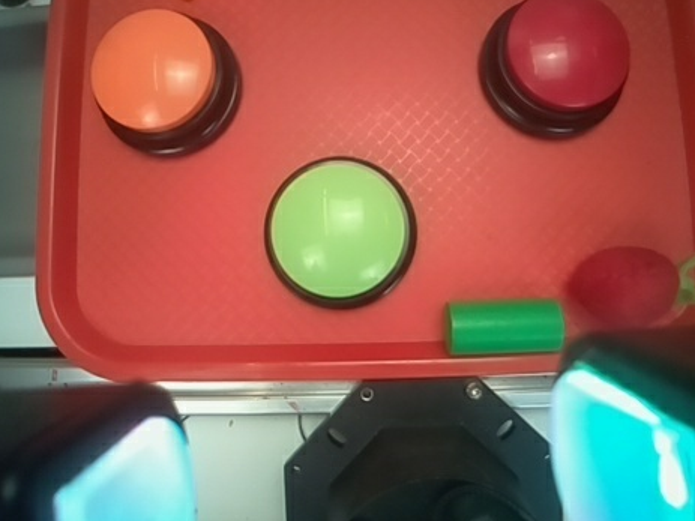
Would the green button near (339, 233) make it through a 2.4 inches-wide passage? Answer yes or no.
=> No
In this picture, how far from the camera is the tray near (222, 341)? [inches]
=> About 11 inches
